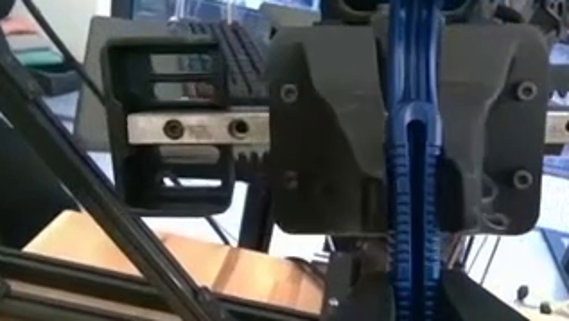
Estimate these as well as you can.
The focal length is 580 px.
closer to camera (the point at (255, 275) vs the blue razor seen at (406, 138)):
blue razor seen at (406, 138)
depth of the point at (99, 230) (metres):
0.625
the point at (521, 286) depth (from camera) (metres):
2.233
